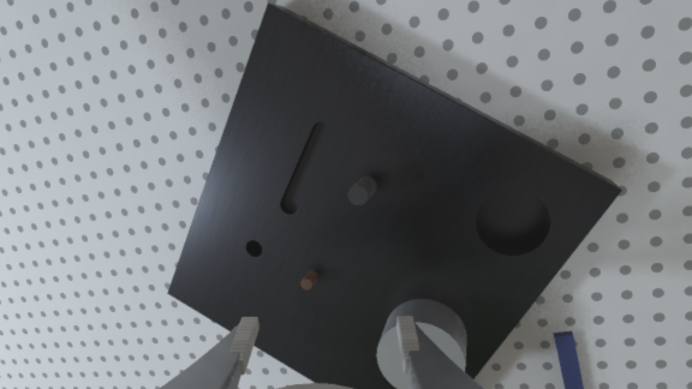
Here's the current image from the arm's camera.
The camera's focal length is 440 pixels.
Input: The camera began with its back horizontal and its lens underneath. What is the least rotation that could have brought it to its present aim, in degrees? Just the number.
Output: 23
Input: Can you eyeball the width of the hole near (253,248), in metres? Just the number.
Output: 0.010
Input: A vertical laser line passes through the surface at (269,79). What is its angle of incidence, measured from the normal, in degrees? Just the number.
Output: 0
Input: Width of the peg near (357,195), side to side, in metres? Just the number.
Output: 0.009
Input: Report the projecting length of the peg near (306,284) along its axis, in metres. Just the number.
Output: 0.010
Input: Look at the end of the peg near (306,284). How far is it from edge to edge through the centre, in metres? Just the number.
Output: 0.006
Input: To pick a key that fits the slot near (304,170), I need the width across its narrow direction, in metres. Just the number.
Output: 0.010
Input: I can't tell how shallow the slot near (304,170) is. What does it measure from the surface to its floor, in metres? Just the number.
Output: 0.005
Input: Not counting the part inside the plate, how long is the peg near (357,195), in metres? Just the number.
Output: 0.018
